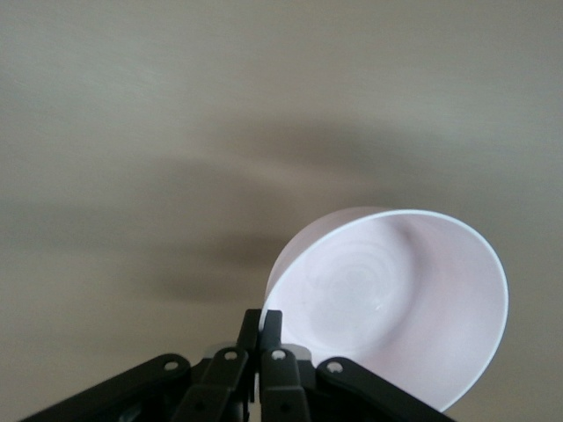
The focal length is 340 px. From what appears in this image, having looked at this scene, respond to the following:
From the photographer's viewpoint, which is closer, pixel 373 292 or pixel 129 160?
pixel 373 292

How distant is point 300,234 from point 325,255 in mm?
24

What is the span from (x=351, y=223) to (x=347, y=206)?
150 millimetres

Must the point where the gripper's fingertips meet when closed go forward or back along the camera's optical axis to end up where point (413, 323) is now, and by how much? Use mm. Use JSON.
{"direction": "forward", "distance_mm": 34}

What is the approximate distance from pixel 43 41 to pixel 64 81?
0.085 feet

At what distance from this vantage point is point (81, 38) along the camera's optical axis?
229mm

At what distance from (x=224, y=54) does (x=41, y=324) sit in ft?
0.863

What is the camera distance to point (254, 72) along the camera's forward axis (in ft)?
0.819

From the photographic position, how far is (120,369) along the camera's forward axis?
303 millimetres

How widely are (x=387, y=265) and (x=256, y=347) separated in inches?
3.96

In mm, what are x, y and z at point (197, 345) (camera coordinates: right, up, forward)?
(-78, -118, 306)

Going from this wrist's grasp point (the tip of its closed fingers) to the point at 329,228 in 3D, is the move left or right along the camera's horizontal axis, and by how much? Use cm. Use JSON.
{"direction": "right", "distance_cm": 3.0}

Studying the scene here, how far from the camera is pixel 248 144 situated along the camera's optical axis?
264 millimetres

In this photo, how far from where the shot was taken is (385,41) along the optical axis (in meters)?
0.255

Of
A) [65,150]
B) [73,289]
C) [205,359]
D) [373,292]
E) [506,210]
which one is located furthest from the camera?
[506,210]

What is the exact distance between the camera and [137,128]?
0.250 meters

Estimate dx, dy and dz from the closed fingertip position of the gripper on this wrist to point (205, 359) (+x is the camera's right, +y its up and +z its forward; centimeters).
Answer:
(-1.8, 1.0, -4.1)

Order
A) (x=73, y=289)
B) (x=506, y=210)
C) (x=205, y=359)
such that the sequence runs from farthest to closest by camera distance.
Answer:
1. (x=506, y=210)
2. (x=73, y=289)
3. (x=205, y=359)

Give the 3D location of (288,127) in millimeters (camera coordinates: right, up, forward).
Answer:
(3, 68, 264)

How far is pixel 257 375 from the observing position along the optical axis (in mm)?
131

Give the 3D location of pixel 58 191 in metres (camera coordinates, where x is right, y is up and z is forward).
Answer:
(-0.169, 0.018, 0.253)

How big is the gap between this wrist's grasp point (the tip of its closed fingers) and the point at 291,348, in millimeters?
33

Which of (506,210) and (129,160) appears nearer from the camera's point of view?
(129,160)

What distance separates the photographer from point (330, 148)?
27.3 cm

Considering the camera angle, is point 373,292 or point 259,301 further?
point 259,301

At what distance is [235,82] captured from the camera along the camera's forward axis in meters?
0.250

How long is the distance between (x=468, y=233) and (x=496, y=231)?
0.194 m
